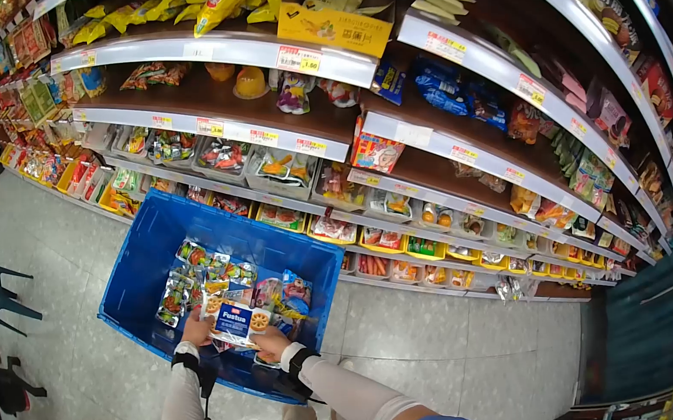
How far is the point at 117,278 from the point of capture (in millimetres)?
506

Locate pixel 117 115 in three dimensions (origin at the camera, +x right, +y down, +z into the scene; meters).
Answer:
(-0.586, -0.254, 0.480)

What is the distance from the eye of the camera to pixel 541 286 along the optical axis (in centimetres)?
137.0

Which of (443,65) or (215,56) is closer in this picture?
(215,56)

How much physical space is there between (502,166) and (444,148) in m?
0.160

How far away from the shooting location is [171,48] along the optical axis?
13.45 inches

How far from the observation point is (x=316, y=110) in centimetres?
59.3

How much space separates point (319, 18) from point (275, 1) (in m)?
0.089

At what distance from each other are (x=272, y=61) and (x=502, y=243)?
0.898 meters

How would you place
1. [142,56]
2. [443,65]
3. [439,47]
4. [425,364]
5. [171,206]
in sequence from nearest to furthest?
[439,47] < [142,56] < [443,65] < [171,206] < [425,364]

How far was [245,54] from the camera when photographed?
0.357m

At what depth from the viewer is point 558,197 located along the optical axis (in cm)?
53.0

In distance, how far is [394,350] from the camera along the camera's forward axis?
1222 millimetres

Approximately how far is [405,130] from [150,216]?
2.388 feet

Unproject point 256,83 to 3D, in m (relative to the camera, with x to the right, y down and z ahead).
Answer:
(-0.190, -0.304, 0.551)

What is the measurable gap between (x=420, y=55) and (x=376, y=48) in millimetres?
289

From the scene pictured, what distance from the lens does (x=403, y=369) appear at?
46.60 inches

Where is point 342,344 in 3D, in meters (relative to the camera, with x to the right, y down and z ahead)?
(0.031, 0.679, 1.196)

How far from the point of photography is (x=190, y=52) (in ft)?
1.125

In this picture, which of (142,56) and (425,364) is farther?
(425,364)

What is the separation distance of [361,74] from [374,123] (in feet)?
0.350

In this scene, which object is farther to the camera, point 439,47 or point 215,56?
point 215,56

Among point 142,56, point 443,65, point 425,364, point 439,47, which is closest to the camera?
point 439,47
